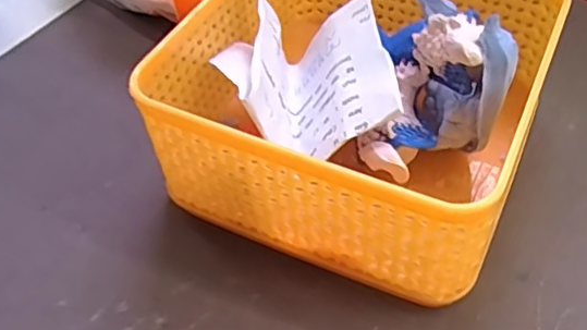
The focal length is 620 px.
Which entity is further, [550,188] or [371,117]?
[550,188]

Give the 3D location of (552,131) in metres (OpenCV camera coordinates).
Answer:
(0.118, -0.015, 0.271)

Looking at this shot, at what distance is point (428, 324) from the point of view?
8.61 inches

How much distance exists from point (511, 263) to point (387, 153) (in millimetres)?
66

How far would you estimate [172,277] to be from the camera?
240mm

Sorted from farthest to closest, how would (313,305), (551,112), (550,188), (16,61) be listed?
(16,61) → (551,112) → (550,188) → (313,305)

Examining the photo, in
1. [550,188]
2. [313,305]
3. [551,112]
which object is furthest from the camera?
[551,112]

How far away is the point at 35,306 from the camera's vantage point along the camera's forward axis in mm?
236

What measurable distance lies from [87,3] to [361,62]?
0.608 feet

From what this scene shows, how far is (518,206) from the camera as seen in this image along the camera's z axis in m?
0.245

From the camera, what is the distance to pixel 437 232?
183 millimetres

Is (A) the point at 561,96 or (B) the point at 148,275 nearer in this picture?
(B) the point at 148,275

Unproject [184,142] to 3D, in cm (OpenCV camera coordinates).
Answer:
(-3.6, -0.8, 21.6)

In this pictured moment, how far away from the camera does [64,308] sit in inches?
9.23

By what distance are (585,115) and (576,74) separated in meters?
0.028

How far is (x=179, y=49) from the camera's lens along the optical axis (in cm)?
23.3

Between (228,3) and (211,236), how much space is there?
3.69 inches

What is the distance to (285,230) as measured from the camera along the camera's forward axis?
0.225m

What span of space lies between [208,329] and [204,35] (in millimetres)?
110

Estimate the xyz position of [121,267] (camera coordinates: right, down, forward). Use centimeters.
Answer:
(-6.4, 3.8, 24.4)

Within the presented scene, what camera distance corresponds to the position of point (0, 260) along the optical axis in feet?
0.811

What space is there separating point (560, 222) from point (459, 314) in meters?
0.060
